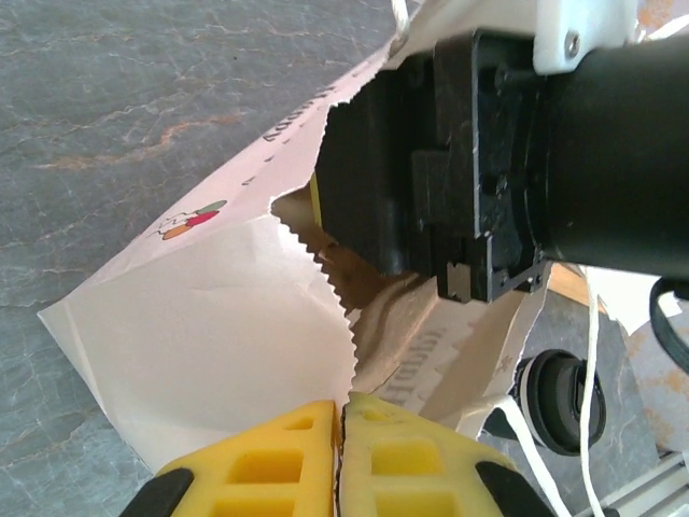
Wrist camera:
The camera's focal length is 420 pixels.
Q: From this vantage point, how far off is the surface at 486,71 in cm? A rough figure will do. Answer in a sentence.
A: The camera is 9 centimeters from the surface at 486,71.
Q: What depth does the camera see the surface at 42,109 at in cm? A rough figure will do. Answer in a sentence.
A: It's roughly 32 centimeters from the lens.
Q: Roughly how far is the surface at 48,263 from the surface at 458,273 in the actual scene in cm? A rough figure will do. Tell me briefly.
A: Close to 30 centimeters.
